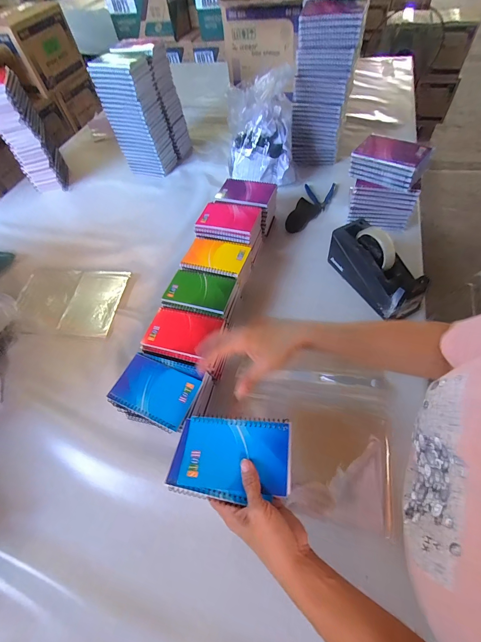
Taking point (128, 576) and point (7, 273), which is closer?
point (128, 576)

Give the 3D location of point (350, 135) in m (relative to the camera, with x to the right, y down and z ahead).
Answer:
(0.348, -0.583, 0.913)

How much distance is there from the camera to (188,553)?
1.326 ft

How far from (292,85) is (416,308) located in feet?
1.970

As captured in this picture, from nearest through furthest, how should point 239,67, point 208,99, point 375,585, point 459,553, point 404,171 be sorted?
point 459,553, point 375,585, point 404,171, point 239,67, point 208,99

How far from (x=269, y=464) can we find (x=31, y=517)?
37.5 centimetres

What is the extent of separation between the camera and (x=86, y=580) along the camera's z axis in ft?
1.325

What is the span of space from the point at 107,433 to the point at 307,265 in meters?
0.524

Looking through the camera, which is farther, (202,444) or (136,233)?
(136,233)

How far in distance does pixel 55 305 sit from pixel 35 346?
100 mm

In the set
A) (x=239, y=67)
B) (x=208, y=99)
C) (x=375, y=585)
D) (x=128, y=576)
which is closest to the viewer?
(x=375, y=585)

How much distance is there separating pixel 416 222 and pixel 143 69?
765 millimetres

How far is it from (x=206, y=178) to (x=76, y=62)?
1.387m

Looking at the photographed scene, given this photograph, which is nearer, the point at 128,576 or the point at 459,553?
the point at 459,553

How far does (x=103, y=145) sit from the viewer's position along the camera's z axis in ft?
3.453

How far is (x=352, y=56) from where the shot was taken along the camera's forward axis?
0.626 m

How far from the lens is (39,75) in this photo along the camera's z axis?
1.412m

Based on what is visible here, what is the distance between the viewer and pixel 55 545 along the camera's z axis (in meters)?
0.427

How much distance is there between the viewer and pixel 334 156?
0.827m

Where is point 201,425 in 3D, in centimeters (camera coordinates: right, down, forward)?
(-5.2, 13.8, 39.3)

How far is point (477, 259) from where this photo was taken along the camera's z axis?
1600 mm

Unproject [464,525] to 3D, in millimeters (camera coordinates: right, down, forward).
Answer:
(160, 146, 210)

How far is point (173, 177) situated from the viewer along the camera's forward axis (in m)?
0.914
